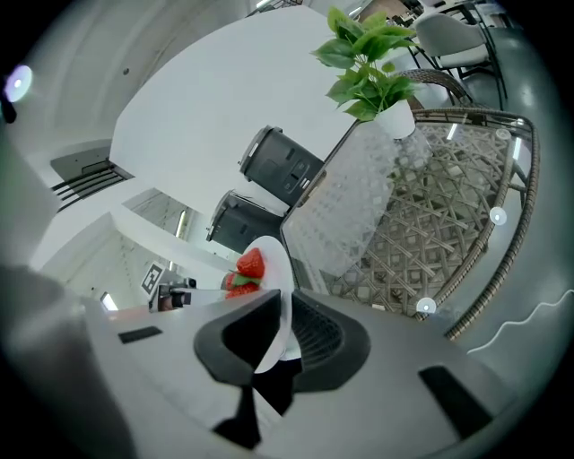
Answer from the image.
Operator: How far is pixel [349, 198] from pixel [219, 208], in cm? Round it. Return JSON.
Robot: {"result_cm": 135}
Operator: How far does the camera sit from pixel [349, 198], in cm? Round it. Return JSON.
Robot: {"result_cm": 36}
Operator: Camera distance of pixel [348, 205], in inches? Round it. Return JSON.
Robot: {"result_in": 14}
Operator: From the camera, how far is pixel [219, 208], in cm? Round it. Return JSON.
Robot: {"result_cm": 136}
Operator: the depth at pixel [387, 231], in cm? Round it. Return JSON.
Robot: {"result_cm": 23}
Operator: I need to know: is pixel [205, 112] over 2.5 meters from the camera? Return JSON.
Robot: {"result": false}
